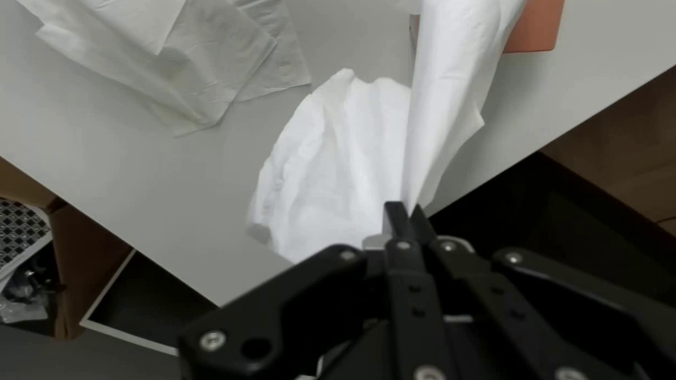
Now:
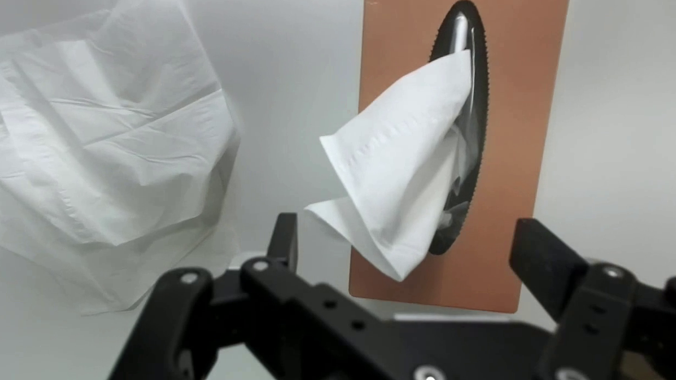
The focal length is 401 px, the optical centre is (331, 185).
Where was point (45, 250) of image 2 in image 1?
[140, 77]
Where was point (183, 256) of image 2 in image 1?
[253, 73]
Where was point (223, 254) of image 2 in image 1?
[290, 63]
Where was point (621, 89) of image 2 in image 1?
out of view
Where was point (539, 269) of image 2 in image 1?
on the gripper
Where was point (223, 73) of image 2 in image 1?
out of view
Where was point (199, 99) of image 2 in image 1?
out of view
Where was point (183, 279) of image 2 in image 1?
on the gripper
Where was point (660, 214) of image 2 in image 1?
out of view
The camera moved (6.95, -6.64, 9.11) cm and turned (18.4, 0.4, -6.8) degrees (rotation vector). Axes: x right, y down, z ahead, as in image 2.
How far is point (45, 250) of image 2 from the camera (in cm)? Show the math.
Match in image 1: (140, 77)
Lens distortion: small
Without the rotation = (140, 77) rotated by (-18.4, -0.4, 6.8) degrees = (151, 187)
Parallax in x = 151 - 45 = 106 px
Pixels from centre = 151 - 331 = -180 px
Depth = (focal length · move right - pixels from centre · move ahead) / parallax = (401 · 6.95 - (-180) · 9.11) / 106 = (2786.95 - (-1639.8)) / 106 = 4426.75 / 106 = 41.8 cm
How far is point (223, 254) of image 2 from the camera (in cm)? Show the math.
Match in image 1: (290, 63)
Lens distortion: small
Without the rotation = (290, 63) rotated by (-18.4, -0.4, 6.8) degrees = (296, 191)
Parallax in x = 296 - 223 = 73 px
Pixels from centre = 296 - 331 = -35 px
Depth = (focal length · move right - pixels from centre · move ahead) / parallax = (401 · 6.95 - (-35) · 9.11) / 73 = (2786.95 - (-318.85)) / 73 = 3105.8 / 73 = 42.5 cm
